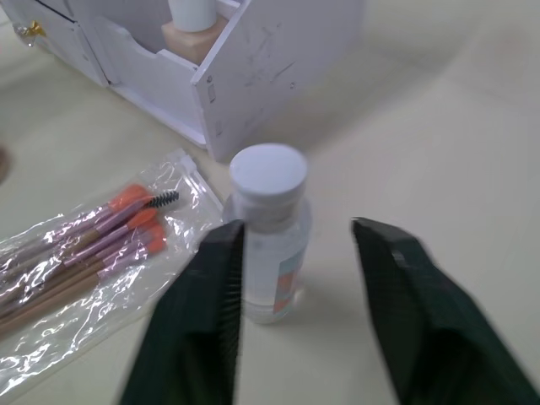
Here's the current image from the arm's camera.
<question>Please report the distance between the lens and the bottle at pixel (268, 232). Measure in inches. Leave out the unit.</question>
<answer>4.1</answer>
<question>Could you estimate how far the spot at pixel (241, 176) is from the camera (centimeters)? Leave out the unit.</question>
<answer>9.2</answer>
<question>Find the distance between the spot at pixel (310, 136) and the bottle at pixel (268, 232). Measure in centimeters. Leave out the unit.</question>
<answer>14.9</answer>
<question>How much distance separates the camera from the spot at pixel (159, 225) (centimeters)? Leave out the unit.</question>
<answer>20.2</answer>
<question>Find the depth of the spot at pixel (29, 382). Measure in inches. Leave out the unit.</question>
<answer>6.2</answer>
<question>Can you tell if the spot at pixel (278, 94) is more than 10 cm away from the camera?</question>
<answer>yes</answer>
